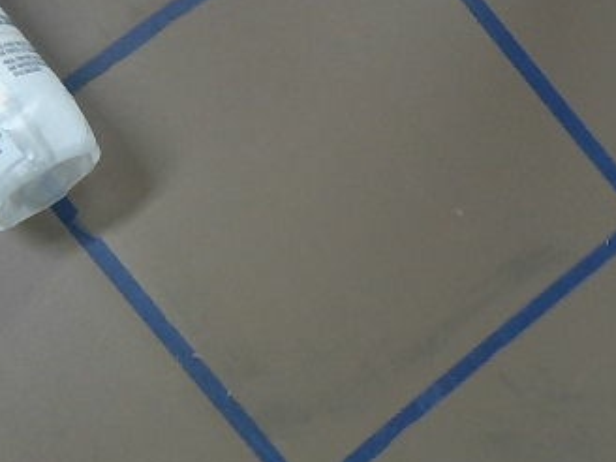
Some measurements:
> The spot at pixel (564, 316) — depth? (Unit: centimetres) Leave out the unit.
45.8
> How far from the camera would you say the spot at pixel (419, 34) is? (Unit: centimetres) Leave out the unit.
46.9
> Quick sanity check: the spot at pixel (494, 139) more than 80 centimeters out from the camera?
No.
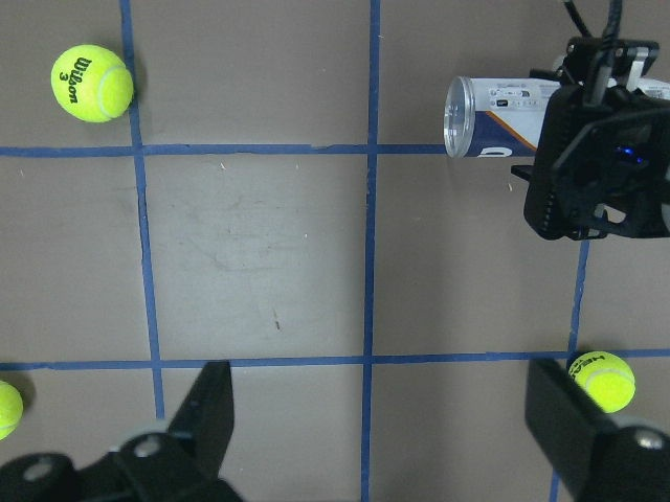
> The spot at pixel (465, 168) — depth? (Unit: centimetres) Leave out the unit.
51.6
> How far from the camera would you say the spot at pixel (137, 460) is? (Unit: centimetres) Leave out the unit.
9.4
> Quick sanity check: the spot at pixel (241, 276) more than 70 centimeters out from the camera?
No.
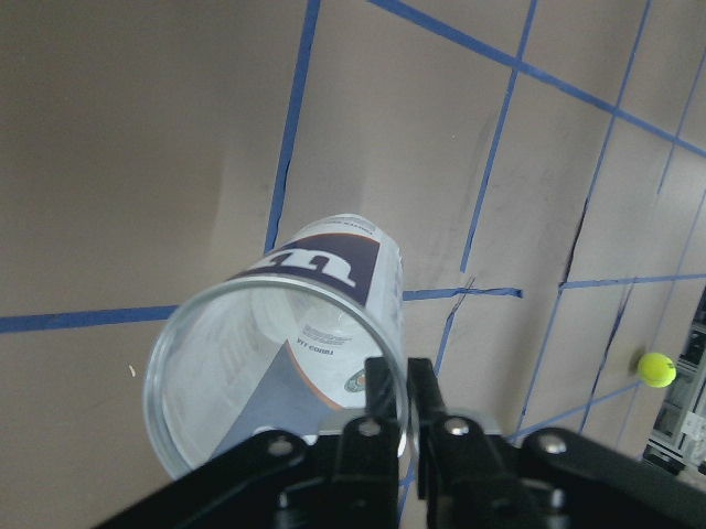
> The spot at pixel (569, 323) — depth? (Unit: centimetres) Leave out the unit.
78.7
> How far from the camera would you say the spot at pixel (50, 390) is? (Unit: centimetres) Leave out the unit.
31.0
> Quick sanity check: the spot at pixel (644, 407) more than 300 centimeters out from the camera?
No.
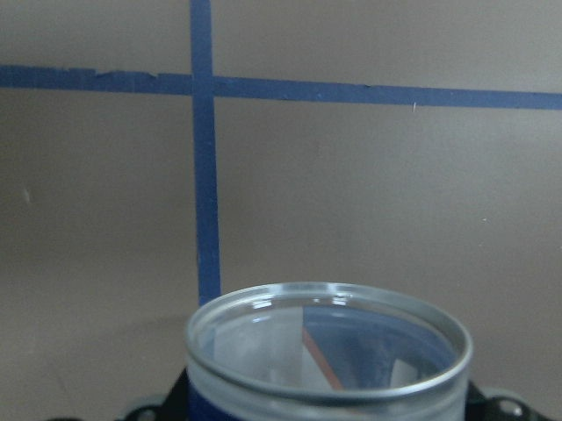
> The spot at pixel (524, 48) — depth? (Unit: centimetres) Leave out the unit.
23.2
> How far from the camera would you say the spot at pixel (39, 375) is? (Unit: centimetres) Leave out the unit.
16.6
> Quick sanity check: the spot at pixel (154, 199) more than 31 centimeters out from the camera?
No.
